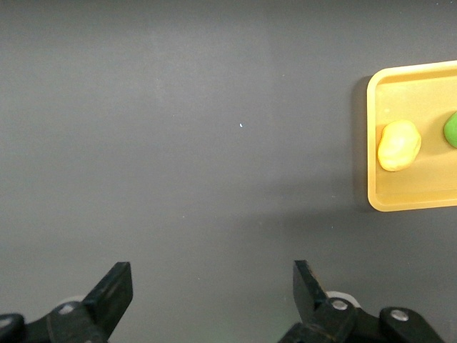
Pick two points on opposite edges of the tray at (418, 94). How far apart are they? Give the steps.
Real size: about 26.2 cm
Edges: (412, 66), (412, 209)
Size in pixels = 209 - 66 = 143 px
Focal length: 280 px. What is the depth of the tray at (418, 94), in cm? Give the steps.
Depth = focal length * real size / size in pixels = 280 * 26.2 / 143 = 51.3 cm
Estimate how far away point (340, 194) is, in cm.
55.6
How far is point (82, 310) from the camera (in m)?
0.104
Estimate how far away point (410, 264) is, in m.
0.581
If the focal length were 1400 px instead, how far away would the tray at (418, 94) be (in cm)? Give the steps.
Depth = focal length * real size / size in pixels = 1400 * 26.2 / 143 = 256.5 cm
